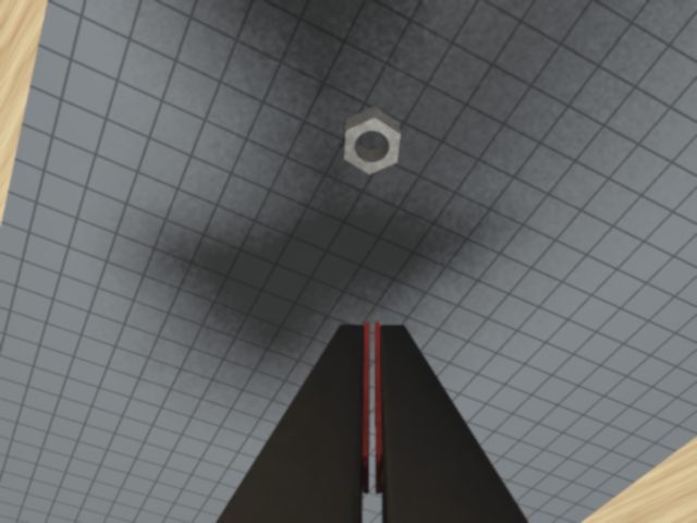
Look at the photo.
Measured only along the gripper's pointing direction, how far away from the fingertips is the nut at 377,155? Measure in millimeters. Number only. 82
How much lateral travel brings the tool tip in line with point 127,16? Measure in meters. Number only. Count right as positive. -0.068
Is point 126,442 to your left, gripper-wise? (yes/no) yes
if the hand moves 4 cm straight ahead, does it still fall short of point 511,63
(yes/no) yes
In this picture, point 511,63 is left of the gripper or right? right
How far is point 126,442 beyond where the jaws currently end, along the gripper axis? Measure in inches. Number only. 3.3
